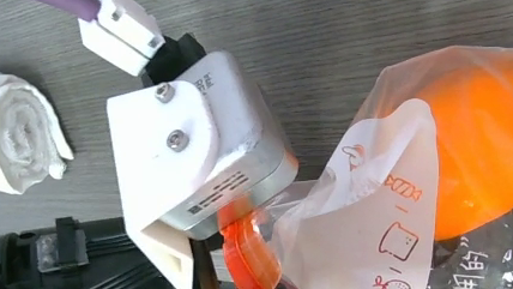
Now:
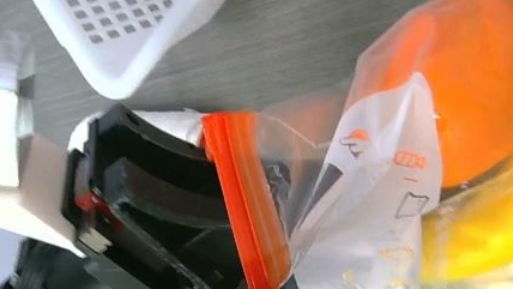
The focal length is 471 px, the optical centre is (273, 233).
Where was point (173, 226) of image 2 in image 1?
moved
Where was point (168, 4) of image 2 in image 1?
out of view
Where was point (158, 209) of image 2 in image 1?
moved
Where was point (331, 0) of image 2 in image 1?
out of view
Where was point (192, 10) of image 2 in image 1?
out of view
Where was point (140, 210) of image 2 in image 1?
moved
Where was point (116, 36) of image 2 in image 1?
out of view
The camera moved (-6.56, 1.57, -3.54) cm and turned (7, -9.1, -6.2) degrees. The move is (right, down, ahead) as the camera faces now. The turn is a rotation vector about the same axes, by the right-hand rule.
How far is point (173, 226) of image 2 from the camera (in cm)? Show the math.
Same point in image 1: it moved, so can't triangulate
Depth by eye ~ 18.0 cm
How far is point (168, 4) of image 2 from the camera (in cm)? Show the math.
Same point in image 1: out of view, so can't triangulate
Depth by eye ~ 37.1 cm
